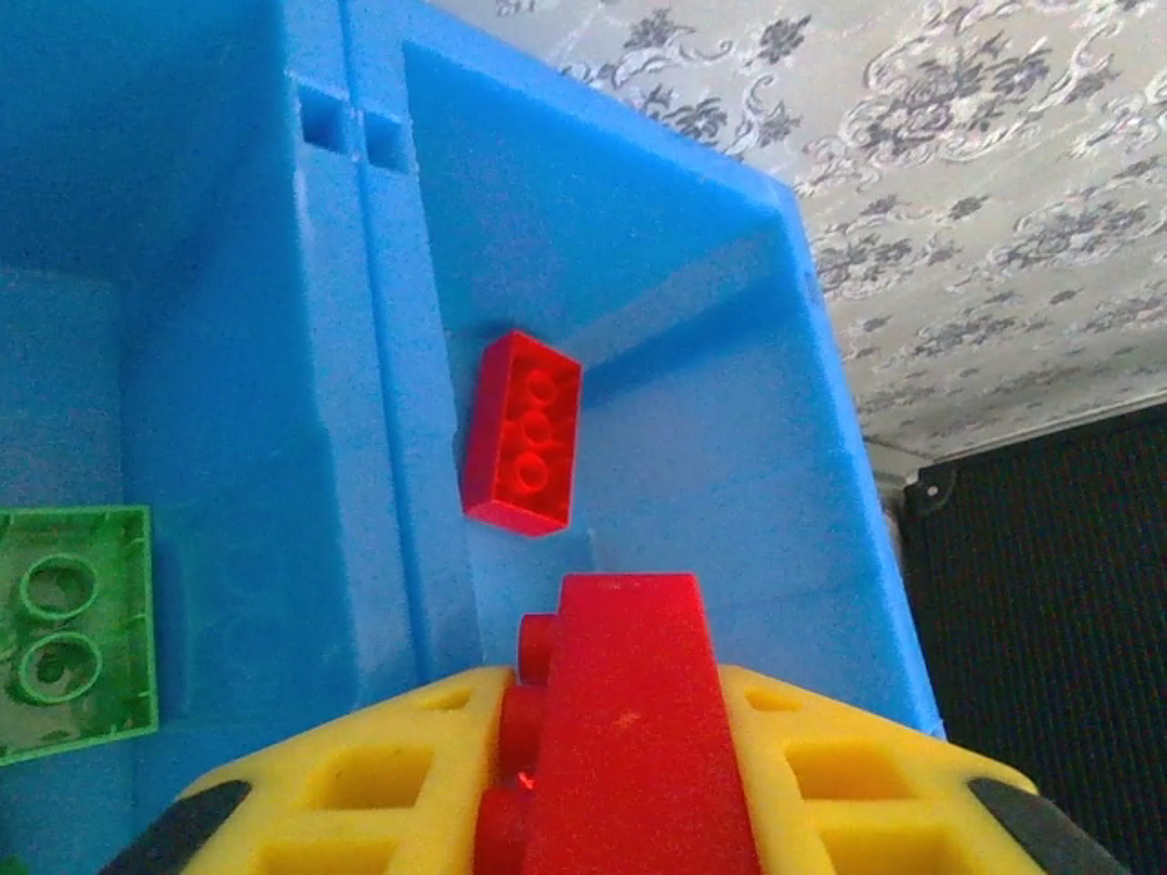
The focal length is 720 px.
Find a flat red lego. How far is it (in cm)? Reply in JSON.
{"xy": [524, 432], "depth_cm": 23.7}
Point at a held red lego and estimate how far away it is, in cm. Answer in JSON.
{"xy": [629, 666], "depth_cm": 7.9}
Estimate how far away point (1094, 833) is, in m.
0.32
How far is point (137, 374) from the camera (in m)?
0.17
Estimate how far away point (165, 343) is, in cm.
15.5
